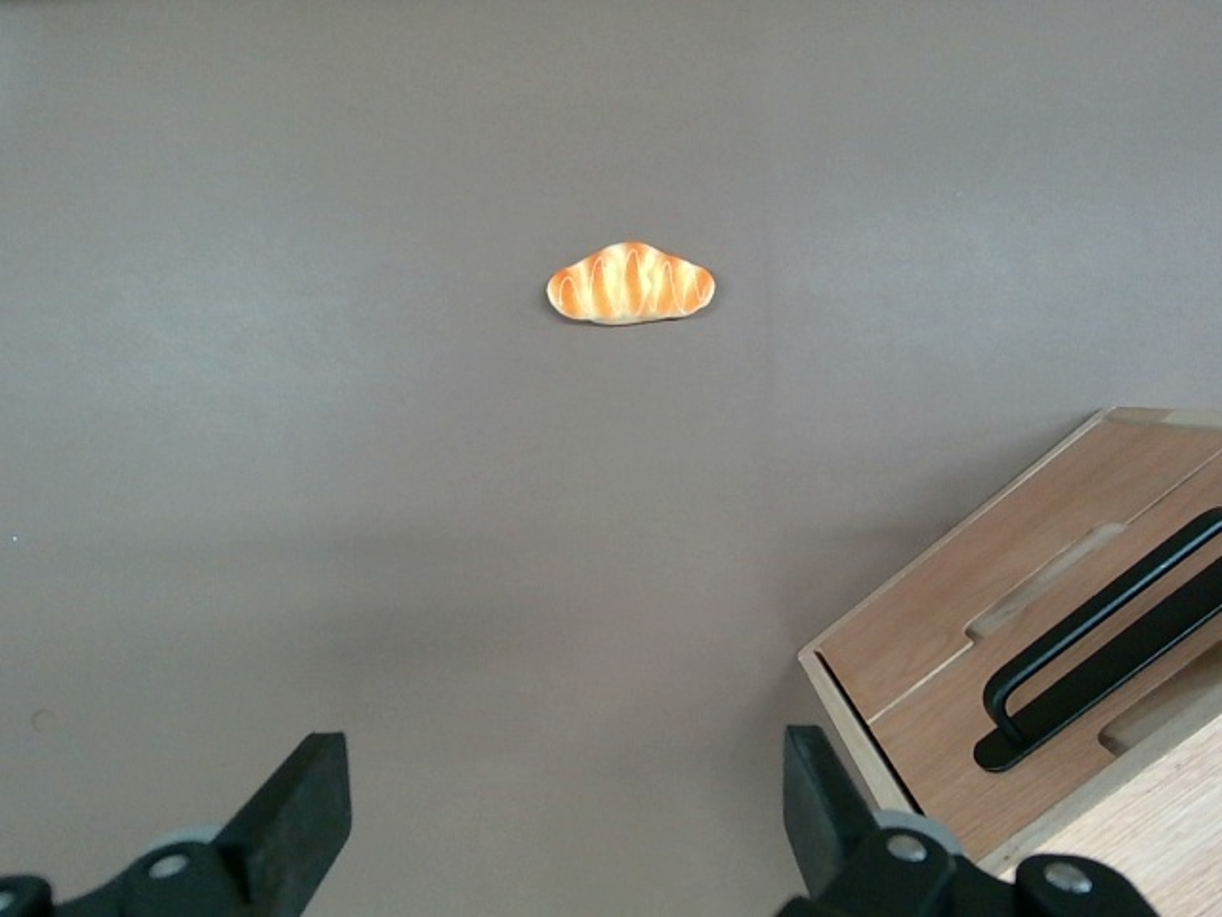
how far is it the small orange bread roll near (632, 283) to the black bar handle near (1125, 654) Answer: 15.8 in
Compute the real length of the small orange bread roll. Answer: 5.3 in
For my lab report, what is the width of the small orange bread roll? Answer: 2.5 in
